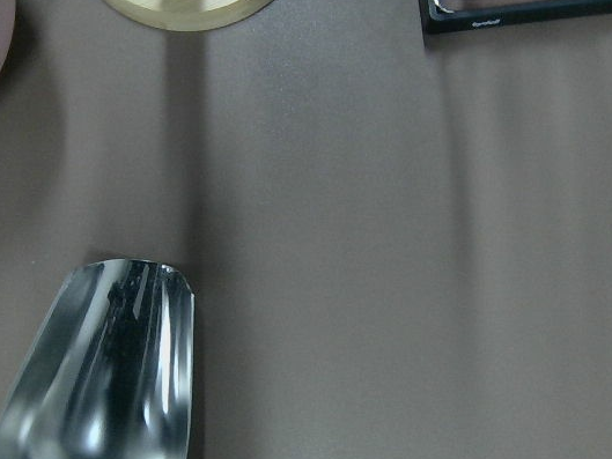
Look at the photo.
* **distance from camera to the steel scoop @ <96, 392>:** 27.1 centimeters
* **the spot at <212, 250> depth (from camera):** 30.8 centimeters
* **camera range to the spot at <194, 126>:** 31.5 centimeters
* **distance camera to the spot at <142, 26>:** 32.2 centimeters
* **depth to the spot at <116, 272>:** 29.4 centimeters
